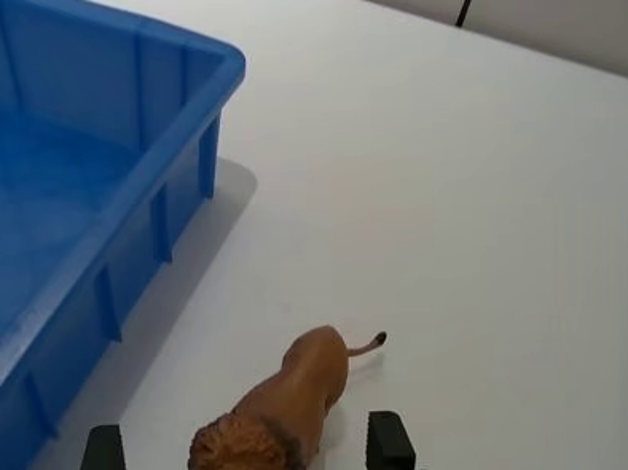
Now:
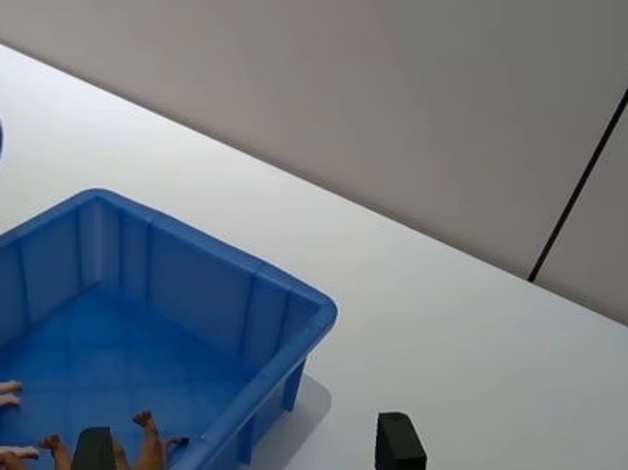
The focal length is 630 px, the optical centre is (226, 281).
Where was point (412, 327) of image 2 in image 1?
[335, 91]
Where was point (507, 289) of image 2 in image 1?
[434, 38]
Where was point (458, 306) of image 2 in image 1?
[383, 63]
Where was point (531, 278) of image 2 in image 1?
[459, 22]
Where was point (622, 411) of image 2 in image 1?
[567, 145]
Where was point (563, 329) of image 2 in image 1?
[498, 70]
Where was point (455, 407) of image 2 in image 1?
[393, 167]
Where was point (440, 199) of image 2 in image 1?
out of view
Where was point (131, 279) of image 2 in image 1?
out of view
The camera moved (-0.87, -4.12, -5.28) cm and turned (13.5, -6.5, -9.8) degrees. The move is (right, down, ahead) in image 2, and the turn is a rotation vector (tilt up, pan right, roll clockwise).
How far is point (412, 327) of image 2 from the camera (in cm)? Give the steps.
Same point in image 1: (335, 91)
Lens distortion: small
With the camera's turn undone = (335, 91) rotated by (-13.5, 6.5, 9.8) degrees = (423, 268)
Disparity in y = 268 - 327 = -59 px
Pixels from centre = 268 - 281 = -13 px
Depth = (focal length · move down - pixels from centre · move ahead) / disparity = (630 · (-4.12) - (-13) · (-5.28)) / (-59) = (-2595.6 - 68.64) / (-59) = -2664.24 / (-59) = 45.2 cm
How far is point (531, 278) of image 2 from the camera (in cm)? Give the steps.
Same point in image 1: (459, 22)
Lens distortion: small
With the camera's turn undone = (459, 22) rotated by (-13.5, 6.5, 9.8) degrees = (556, 222)
Disparity in y = 222 - 278 = -56 px
Pixels from centre = 222 - 281 = -59 px
Depth = (focal length · move down - pixels from centre · move ahead) / disparity = (630 · (-4.12) - (-59) · (-5.28)) / (-56) = (-2595.6 - 311.52) / (-56) = -2907.12 / (-56) = 51.9 cm
